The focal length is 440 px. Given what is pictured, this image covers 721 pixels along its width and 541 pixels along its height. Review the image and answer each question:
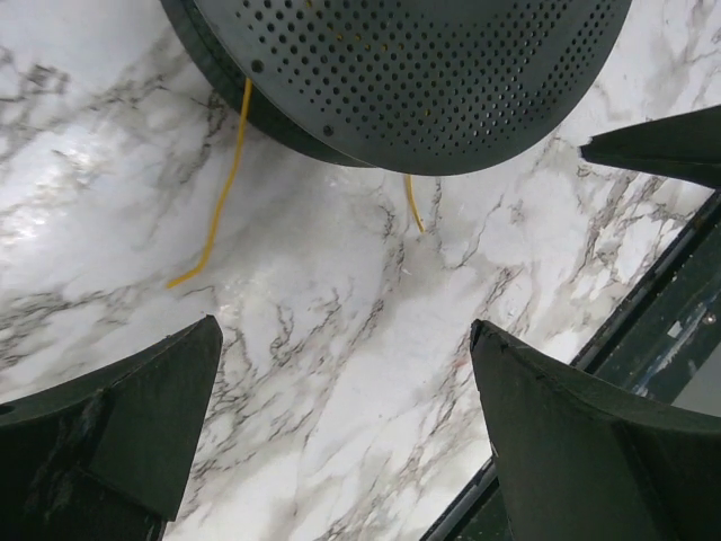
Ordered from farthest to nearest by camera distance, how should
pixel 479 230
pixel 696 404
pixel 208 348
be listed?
1. pixel 696 404
2. pixel 479 230
3. pixel 208 348

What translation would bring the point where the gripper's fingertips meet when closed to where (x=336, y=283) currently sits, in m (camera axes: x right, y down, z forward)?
(-0.009, -0.015, 0.095)

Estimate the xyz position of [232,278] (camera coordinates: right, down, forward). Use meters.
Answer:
(-0.065, 0.002, 0.219)

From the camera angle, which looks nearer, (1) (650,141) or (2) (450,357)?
(1) (650,141)

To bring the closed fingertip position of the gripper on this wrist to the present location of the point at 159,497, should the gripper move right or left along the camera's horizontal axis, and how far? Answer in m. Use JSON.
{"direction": "left", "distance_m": 0.043}

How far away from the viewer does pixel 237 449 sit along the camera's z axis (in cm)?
24.5

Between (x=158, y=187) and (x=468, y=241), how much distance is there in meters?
0.18

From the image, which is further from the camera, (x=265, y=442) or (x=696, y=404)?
(x=696, y=404)

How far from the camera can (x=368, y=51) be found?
0.492 ft

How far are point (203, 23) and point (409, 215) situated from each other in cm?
13.6

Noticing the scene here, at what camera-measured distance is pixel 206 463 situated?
9.43 inches

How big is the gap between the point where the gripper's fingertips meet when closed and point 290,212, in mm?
94

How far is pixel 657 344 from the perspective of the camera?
0.40m

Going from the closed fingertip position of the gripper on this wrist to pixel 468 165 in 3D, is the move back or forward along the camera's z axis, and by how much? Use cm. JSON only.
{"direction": "forward", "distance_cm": 3.0}

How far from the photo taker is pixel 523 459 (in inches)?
4.07

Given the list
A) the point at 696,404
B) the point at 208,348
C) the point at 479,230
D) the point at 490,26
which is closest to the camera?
the point at 208,348

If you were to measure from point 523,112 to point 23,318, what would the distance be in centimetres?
22.8

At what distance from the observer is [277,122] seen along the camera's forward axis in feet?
0.67

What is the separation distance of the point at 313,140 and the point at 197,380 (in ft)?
0.42

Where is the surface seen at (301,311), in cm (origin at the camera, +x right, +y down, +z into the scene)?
(-3.4, 1.9, 23.9)

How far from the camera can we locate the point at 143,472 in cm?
9.8

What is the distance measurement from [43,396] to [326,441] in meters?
0.20

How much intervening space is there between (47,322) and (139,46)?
4.84 inches

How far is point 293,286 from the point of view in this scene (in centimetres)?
23.3

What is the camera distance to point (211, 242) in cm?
21.0

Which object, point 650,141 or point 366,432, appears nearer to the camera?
point 650,141

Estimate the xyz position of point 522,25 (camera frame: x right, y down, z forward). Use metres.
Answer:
(0.063, -0.099, 0.172)
